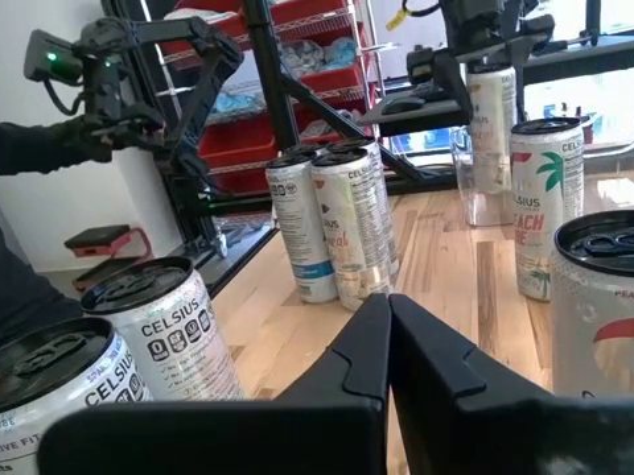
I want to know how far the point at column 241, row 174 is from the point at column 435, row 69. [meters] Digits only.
2.742
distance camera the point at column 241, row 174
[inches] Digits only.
124.7
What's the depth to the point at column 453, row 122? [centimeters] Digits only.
125.6
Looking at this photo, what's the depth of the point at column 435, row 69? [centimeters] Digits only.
52.5
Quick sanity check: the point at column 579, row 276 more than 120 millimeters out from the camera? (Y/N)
Y
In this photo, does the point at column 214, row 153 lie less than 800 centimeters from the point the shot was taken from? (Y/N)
Y
